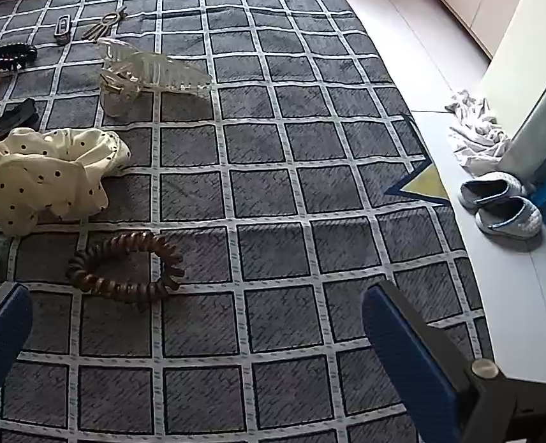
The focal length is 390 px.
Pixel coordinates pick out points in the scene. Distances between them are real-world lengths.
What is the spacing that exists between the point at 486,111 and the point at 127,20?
4.016 feet

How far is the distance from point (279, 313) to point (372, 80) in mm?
213

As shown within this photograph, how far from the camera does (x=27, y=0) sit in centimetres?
33.0

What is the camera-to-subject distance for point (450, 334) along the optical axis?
0.20m

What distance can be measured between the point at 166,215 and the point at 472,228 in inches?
38.22

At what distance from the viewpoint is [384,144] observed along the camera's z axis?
275 millimetres

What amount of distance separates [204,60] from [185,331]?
0.706 feet

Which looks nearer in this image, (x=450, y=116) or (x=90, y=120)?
(x=90, y=120)

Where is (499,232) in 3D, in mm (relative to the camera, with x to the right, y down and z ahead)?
(631, 49, 958)

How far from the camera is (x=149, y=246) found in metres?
0.19

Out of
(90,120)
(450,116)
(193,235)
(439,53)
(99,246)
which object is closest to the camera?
(99,246)

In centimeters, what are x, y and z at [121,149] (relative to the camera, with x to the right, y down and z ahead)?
(-9.0, -4.3, 22.0)

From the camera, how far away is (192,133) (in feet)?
0.83

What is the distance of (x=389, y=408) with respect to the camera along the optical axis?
7.13 inches

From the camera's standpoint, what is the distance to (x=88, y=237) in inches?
8.11

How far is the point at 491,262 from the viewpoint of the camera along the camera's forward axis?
92.4 centimetres

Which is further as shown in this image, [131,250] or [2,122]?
[2,122]

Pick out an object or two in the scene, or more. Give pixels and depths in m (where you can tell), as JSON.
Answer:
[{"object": "dotted scrunchie", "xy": [48, 180], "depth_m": 0.168}, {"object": "brown coil tie", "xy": [125, 266]}]
